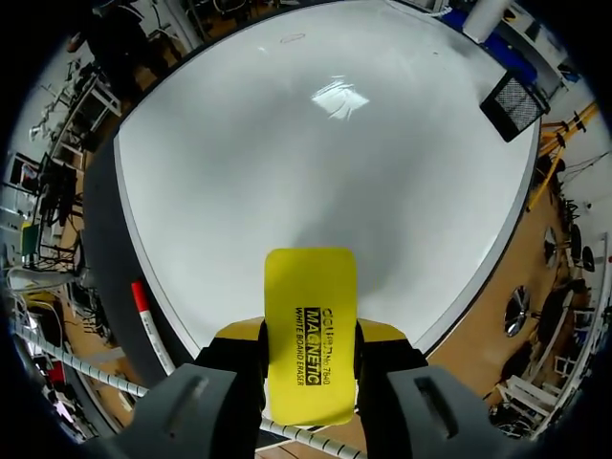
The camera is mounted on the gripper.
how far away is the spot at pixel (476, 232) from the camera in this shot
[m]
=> About 0.154 m from the camera.
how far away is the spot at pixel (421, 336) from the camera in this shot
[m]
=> About 0.146 m from the camera.
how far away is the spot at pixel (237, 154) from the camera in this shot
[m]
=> About 0.184 m from the camera.
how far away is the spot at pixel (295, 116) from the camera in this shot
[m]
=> About 0.186 m from the camera.
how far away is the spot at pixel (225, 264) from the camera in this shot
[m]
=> About 0.168 m from the camera.
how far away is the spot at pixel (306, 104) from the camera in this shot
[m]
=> About 0.187 m from the camera.
